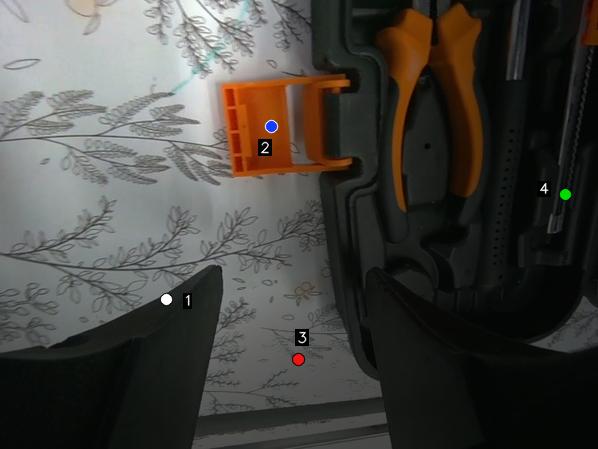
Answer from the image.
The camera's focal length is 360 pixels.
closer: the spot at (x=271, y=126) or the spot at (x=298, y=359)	The spot at (x=271, y=126)
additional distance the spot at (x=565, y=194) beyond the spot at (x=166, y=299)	7.2 cm
